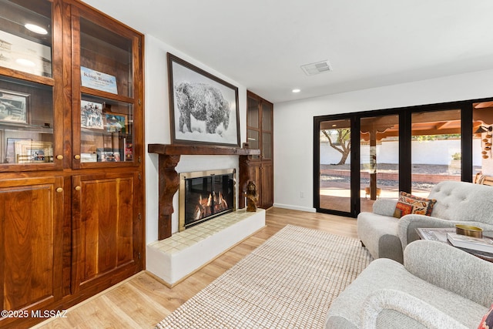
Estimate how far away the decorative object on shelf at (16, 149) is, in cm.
136.7
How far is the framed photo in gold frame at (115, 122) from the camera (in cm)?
193.1
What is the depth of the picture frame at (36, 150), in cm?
144.8
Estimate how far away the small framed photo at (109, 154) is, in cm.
186.4
